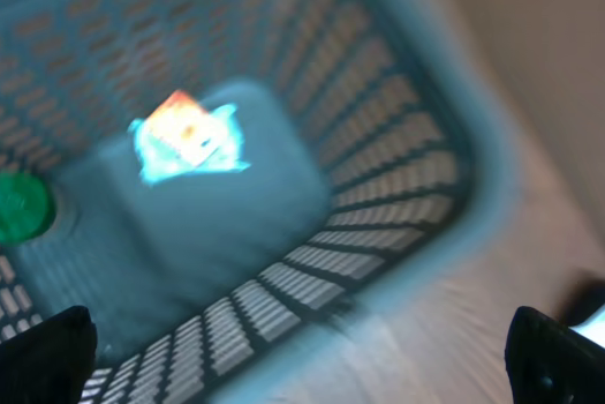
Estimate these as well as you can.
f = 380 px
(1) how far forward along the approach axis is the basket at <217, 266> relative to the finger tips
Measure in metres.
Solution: 0.295 m
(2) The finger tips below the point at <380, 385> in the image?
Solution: No
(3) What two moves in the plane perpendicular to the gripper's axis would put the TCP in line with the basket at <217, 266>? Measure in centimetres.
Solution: Left: 7.9 cm and down: 19.8 cm
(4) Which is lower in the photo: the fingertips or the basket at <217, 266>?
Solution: The fingertips
